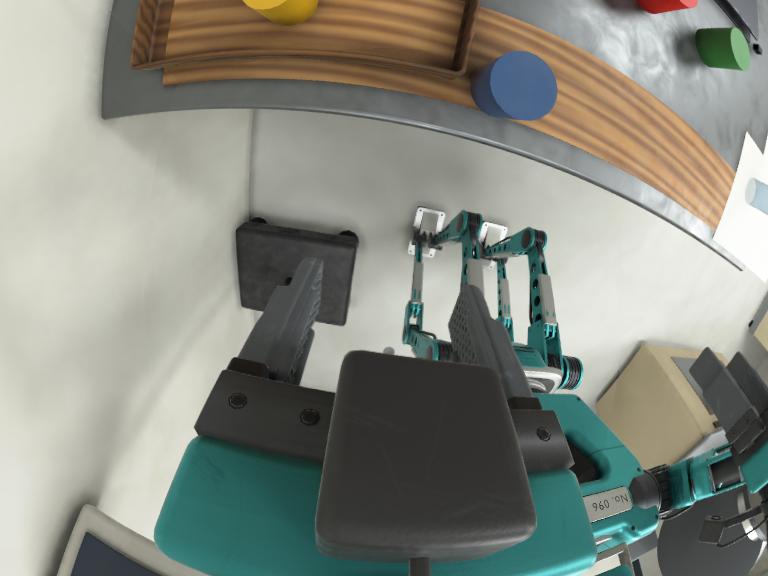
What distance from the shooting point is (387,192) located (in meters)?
1.15

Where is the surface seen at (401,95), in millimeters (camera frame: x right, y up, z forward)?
(23, 250, 342)

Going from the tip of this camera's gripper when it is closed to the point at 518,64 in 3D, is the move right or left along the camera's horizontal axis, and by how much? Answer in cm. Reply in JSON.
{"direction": "right", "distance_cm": 13.7}

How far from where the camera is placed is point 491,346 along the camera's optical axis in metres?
0.11

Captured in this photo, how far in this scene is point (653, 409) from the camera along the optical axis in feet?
4.12

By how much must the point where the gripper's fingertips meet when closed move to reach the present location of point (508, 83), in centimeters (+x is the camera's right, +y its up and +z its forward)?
(12.6, 21.5, 9.0)

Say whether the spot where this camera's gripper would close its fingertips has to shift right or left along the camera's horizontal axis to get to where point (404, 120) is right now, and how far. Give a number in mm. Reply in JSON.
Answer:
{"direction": "right", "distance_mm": 24}

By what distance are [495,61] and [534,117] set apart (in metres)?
0.07

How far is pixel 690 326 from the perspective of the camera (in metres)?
1.48

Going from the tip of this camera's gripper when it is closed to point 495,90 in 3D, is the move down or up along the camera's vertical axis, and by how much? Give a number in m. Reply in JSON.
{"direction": "up", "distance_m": 0.207}

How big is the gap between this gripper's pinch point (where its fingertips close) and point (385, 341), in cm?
142.9

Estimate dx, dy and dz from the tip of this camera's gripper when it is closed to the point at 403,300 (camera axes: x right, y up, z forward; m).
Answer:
(0.088, -0.055, 1.262)

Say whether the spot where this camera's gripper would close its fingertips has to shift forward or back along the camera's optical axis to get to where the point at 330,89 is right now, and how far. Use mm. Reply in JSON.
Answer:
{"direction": "forward", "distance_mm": 180}

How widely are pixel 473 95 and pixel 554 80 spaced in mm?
111

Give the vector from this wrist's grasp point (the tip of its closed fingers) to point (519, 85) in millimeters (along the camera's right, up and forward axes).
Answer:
(139, 215, 90)

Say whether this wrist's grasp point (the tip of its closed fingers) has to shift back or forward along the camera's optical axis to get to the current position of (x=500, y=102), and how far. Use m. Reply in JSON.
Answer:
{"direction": "forward", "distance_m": 0.103}

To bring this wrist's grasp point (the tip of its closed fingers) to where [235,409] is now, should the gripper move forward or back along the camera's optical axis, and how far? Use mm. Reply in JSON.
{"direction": "back", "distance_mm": 98}

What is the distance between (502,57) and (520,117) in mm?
69

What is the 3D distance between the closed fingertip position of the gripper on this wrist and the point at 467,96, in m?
0.32

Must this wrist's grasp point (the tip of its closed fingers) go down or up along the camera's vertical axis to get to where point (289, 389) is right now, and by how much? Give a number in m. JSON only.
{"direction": "down", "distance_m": 0.022}
